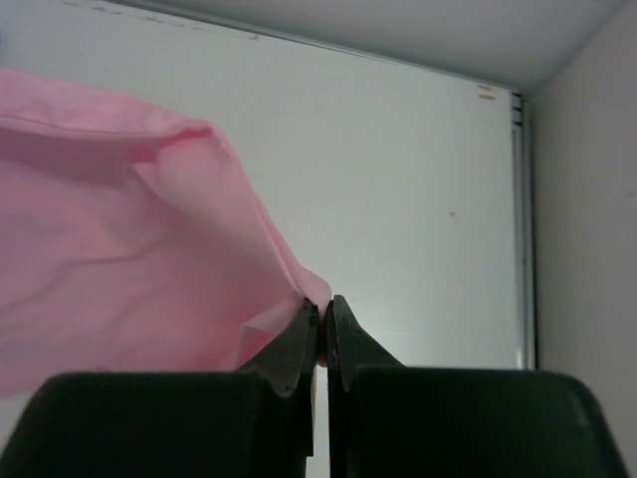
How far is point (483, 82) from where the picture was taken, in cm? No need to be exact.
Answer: Depth: 69 cm.
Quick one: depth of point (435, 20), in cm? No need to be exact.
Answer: It's roughly 60 cm from the lens.
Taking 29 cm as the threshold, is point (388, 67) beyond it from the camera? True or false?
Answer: true
